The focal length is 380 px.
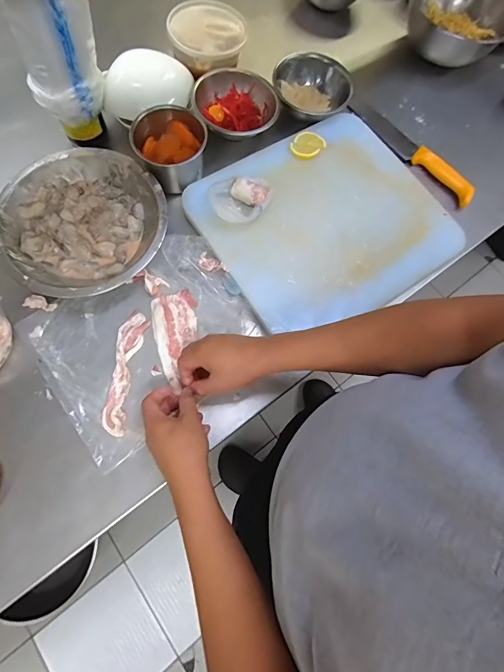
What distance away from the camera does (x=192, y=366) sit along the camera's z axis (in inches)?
20.56

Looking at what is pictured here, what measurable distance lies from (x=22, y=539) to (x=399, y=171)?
81.0 centimetres

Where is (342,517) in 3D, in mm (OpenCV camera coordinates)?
(67, 134, 306)

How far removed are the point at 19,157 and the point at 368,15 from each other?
846 mm

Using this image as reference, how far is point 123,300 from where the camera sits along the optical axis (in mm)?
596

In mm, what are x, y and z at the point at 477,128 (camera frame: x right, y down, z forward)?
(486, -451, 802)

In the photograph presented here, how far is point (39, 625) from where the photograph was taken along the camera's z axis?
1.206 meters

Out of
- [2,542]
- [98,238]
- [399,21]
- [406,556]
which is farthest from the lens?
[399,21]

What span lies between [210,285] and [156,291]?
0.281 feet

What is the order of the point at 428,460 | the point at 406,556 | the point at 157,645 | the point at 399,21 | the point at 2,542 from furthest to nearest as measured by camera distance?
the point at 157,645 > the point at 399,21 > the point at 2,542 > the point at 428,460 > the point at 406,556

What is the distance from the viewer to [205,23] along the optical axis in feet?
2.173

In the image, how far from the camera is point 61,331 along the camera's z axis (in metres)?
0.575

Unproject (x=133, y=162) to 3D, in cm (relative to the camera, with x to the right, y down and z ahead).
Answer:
(-19.1, -28.1, 58.9)

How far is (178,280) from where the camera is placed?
1.957 feet

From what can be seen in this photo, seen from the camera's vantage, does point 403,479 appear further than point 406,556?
Yes

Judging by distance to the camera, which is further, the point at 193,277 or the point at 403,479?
the point at 193,277

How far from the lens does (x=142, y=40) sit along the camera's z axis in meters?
0.934

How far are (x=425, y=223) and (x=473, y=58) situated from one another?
44.8 centimetres

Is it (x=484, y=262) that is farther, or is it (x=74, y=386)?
(x=484, y=262)

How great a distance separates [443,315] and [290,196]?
345mm

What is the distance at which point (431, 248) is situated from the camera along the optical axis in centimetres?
66.1

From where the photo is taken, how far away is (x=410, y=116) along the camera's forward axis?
2.522 ft
